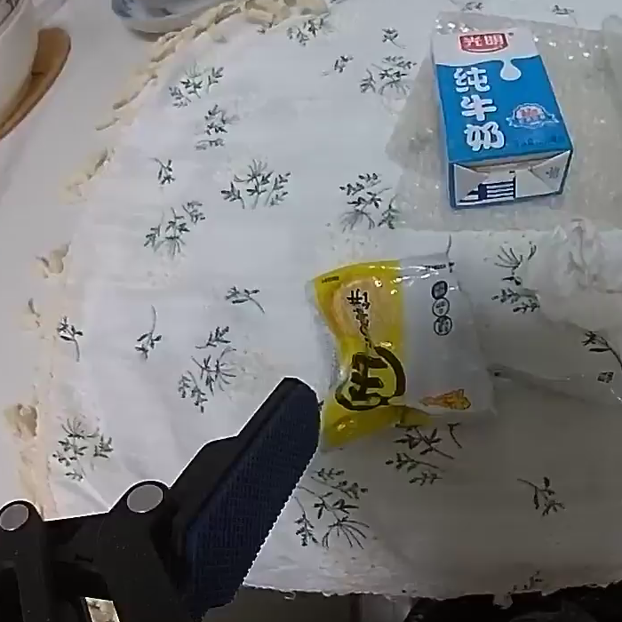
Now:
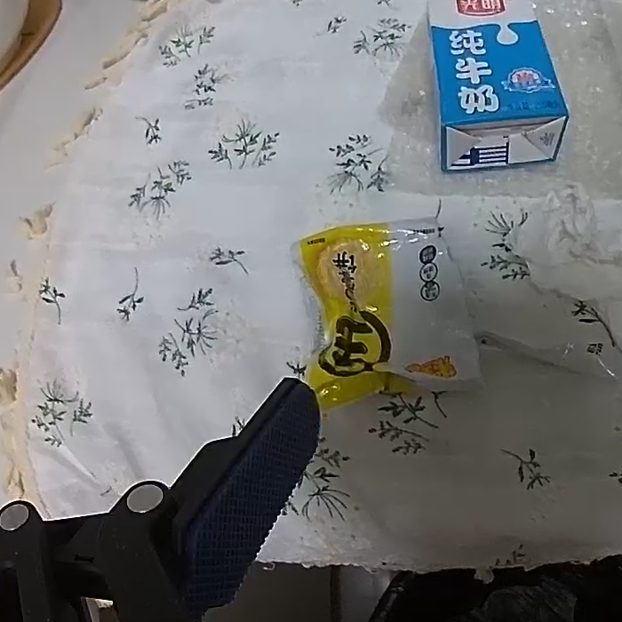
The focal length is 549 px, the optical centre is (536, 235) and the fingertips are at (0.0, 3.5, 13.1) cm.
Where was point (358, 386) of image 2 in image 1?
[375, 419]
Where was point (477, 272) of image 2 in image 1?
[488, 306]
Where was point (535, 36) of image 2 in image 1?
[538, 71]
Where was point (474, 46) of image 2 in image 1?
[478, 83]
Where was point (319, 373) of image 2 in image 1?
[336, 408]
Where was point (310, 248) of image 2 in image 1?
[324, 286]
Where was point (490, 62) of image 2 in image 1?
[494, 99]
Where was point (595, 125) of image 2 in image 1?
[600, 157]
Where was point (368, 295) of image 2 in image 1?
[382, 331]
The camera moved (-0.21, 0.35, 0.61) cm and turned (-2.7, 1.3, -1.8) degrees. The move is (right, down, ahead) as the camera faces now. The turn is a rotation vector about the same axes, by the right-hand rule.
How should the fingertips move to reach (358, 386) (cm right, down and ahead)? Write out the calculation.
In image 1: (375, 419)
Lens distortion: too large to triangulate
Depth: about 22.7 cm
Right of the camera: about -7.9 cm
Down from the camera: about 6.6 cm
Offset = (right, down, depth) - fingertips = (-7.9, 6.6, 22.7) - (0.0, 3.5, 13.1) = (-7.9, 3.1, 9.6) cm
Between the fingers? no
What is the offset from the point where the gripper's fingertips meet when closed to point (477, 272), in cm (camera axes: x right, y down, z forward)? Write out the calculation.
In image 1: (488, 306)
Lens distortion: small
Corrected for the turn = (488, 306) rotated by (2.7, -1.3, 1.8) degrees = (474, 278)
Shift in y = 278 - 272 = 6 px, too small to triangulate
Depth: about 27.8 cm
Right of the camera = (x - centre x) * depth / focal length = (477 - 536) * 27.8 / 549 = -3.0 cm
Down from the camera = (y - centre y) * depth / focal length = (272 - 235) * 27.8 / 549 = 1.9 cm
Offset = (right, down, depth) - fingertips = (-3.0, 1.9, 27.8) - (0.0, 3.5, 13.1) = (-3.0, -1.6, 14.7) cm
Between the fingers? no
